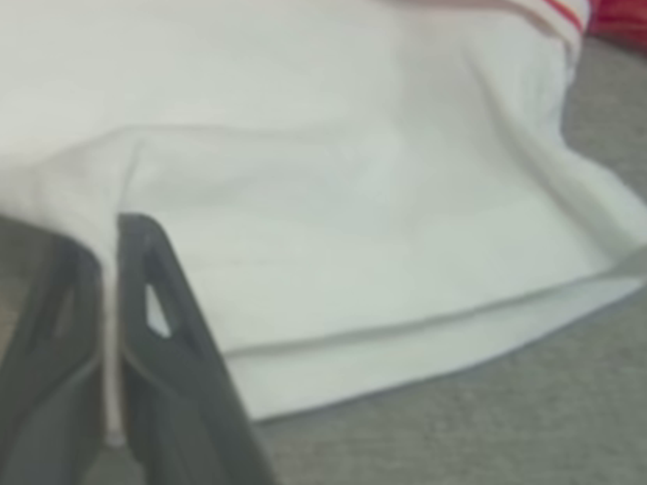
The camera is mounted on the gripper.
The spot at column 264, row 356 has a depth from the camera of 12 centimetres.
From where the picture was taken, the spot at column 183, row 139 is about 13 centimetres away.
The estimated depth of the spot at column 496, row 403 from the camera is 14 centimetres.
Seen from the camera, the spot at column 346, row 244 lies at a depth of 13 centimetres.
Along the camera's viewing axis, the spot at column 298, row 318 is 13 centimetres out.
The segment joining the spot at column 496, row 403 and the spot at column 346, row 244 has a length of 3 centimetres.
